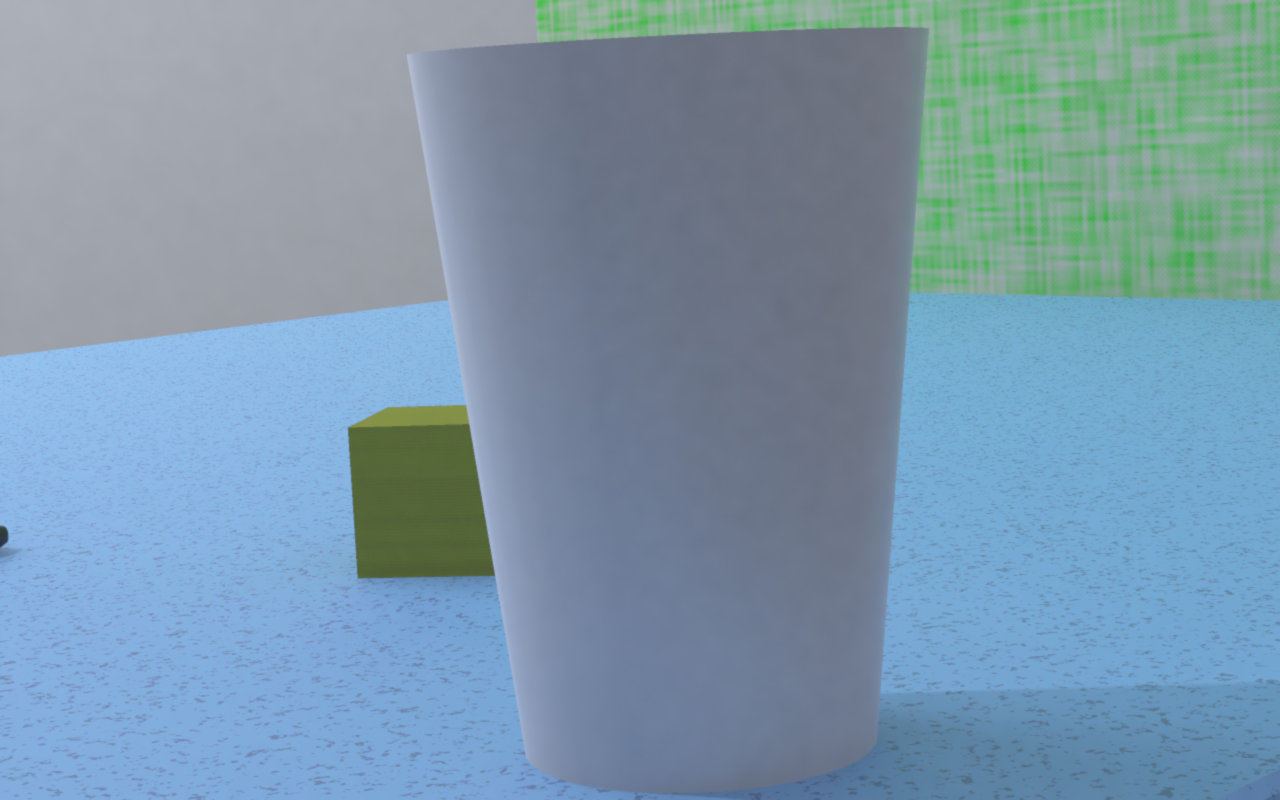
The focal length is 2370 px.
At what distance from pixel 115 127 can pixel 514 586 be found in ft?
9.03

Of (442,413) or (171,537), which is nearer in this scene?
(442,413)

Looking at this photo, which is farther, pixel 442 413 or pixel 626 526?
pixel 442 413

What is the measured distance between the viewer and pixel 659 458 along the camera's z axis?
1.036 feet

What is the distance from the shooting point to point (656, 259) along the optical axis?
31.0 centimetres

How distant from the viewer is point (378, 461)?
0.49 metres

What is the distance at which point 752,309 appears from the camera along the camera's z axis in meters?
0.31

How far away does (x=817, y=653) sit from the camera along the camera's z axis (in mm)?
328

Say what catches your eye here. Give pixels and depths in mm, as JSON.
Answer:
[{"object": "cube", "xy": [417, 495], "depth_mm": 487}]

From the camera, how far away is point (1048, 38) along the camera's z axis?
1056mm

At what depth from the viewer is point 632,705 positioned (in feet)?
1.07

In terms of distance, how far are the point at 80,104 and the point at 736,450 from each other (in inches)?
109.66

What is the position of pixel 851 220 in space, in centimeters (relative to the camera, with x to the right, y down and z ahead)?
(2.8, -2.4, 31.7)

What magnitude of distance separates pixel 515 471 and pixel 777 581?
0.04 metres

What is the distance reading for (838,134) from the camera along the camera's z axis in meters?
0.31

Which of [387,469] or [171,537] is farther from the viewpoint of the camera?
[171,537]

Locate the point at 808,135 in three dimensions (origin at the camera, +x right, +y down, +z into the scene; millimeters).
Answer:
(22, -35, 310)

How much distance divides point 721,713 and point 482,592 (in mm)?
153
